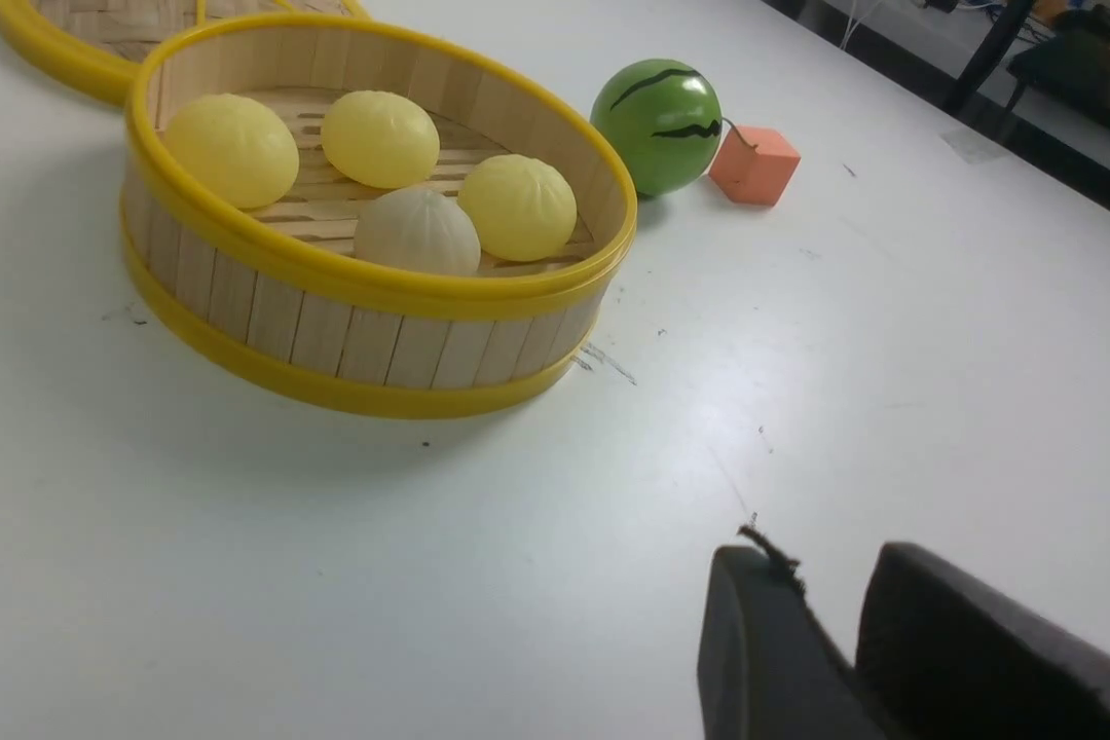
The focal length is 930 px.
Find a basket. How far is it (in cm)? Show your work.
Position in the image: (375, 288)
Edges: (131, 157), (610, 282)
Size in pixels = sqrt((610 - 131)^2 + (282 - 157)^2) = 495 px
Actual size: about 18.7 cm
Distance = focal length * actual size / size in pixels = 930 * 18.7 / 495 = 35.1 cm
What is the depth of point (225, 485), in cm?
31.4
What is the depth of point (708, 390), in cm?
43.0
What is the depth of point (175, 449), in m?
0.32
